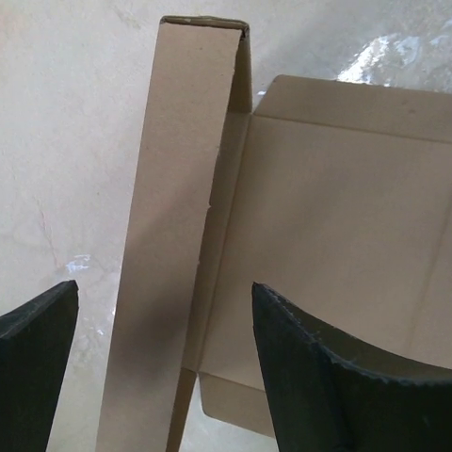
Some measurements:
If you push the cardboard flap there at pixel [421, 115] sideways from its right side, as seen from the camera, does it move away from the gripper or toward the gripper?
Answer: Toward the gripper
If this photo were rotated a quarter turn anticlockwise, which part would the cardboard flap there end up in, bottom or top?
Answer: Top
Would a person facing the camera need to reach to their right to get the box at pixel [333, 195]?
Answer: No
